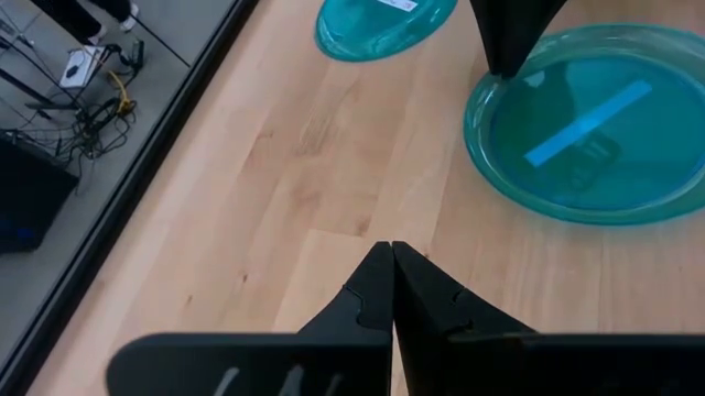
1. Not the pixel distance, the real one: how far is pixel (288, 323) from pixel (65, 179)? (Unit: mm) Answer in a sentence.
They're about 2439 millimeters apart.
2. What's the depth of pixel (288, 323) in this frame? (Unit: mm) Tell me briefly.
Looks like 244 millimeters.
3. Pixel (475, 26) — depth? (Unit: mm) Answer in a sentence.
I'd say 311 millimeters.
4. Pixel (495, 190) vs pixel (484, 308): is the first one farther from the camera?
Yes
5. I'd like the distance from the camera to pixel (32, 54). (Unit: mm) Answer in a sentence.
It's 2903 millimeters away.
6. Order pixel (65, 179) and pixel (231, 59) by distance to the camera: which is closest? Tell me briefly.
Pixel (231, 59), it seems.
